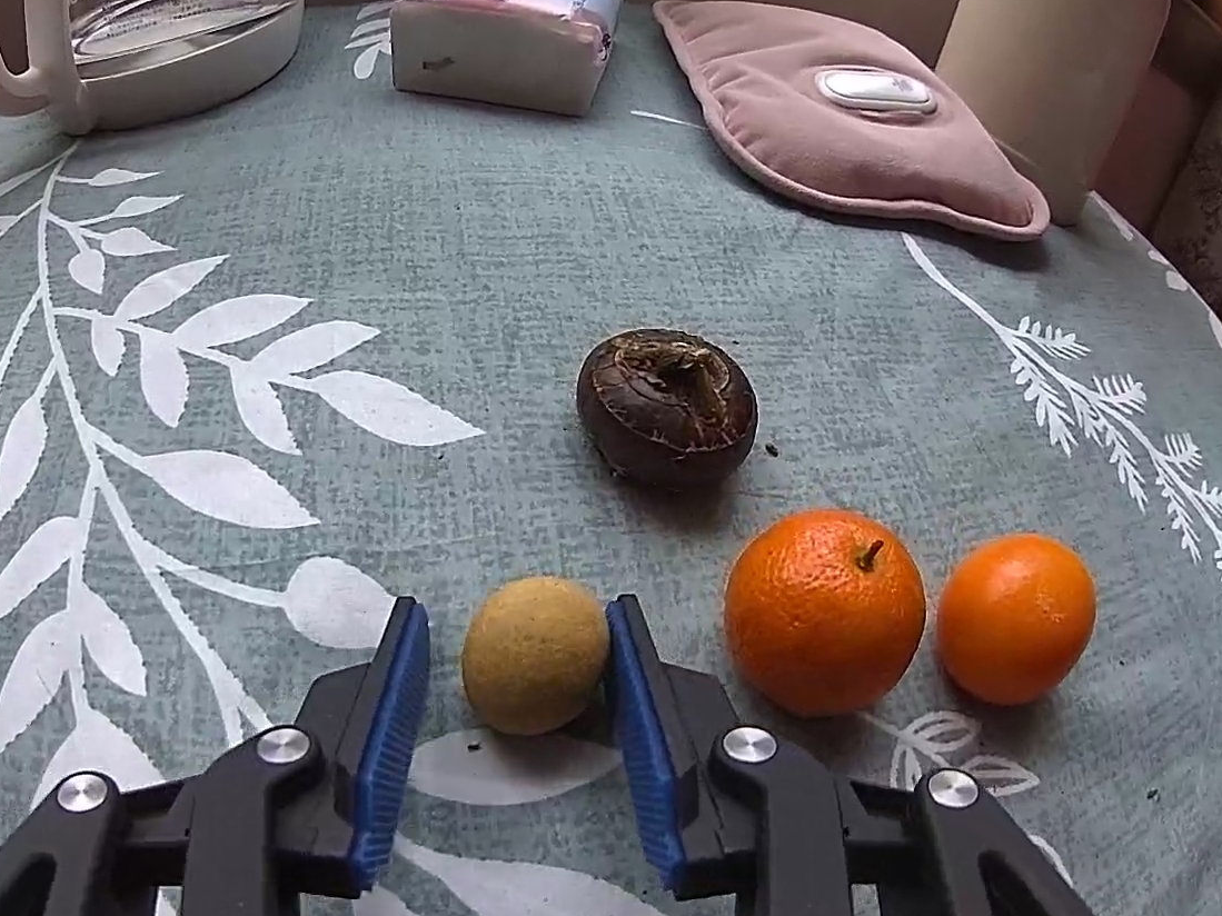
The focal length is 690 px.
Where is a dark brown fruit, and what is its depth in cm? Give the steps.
Location: (667, 407)
Opposite edges: (577, 409), (756, 409)
Apparent span = 756 - 577 = 179 px
Actual span: about 4.0 cm
Distance = focal length * actual span / apparent span = 690 * 4.0 / 179 = 15.4 cm
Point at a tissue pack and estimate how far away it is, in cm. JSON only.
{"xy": [507, 21], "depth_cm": 24.7}
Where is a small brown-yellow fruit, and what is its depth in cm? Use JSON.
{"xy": [537, 638], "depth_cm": 10.8}
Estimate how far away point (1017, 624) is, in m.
0.106
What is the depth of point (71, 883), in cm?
4.9
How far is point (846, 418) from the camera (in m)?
0.172
